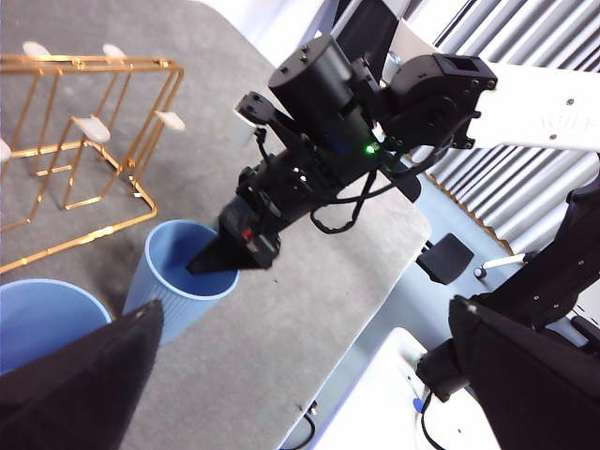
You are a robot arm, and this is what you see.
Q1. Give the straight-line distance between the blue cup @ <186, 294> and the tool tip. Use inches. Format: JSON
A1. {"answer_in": 8.8}

